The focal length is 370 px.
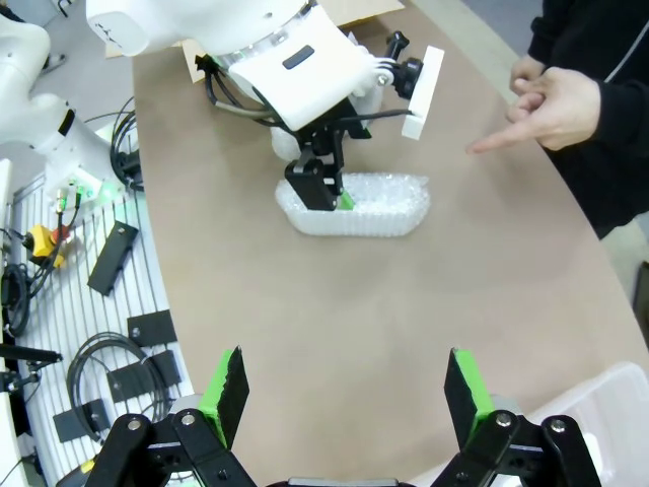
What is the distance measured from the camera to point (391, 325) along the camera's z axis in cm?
43.0

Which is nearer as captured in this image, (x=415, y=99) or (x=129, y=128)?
(x=415, y=99)

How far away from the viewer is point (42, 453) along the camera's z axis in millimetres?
540

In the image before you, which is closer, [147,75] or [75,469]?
[75,469]

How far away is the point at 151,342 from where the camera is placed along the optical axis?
1.923 ft

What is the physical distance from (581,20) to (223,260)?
665mm

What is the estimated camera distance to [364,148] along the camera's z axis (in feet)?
1.683

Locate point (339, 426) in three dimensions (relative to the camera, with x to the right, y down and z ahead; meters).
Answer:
(0.018, 0.206, 0.397)

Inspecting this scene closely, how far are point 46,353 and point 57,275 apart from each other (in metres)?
0.243

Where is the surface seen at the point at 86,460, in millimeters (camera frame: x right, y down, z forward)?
(-469, 412, 529)

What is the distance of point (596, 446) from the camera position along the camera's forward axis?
0.994 feet

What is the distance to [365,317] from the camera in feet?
1.434

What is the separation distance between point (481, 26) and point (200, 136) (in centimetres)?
188.6

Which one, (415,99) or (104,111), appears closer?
(415,99)

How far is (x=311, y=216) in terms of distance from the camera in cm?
41.3

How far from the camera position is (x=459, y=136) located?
0.505 m

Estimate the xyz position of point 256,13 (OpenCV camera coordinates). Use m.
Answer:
(-0.041, -0.144, 0.188)

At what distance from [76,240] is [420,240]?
71.2cm

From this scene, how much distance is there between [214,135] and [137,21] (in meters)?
0.371

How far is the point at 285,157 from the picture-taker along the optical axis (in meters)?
0.505

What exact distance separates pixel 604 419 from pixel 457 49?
25.53 inches

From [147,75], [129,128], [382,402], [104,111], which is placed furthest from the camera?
[104,111]

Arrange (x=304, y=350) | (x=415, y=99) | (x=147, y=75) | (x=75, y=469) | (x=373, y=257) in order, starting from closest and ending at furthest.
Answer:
(x=415, y=99), (x=304, y=350), (x=373, y=257), (x=75, y=469), (x=147, y=75)
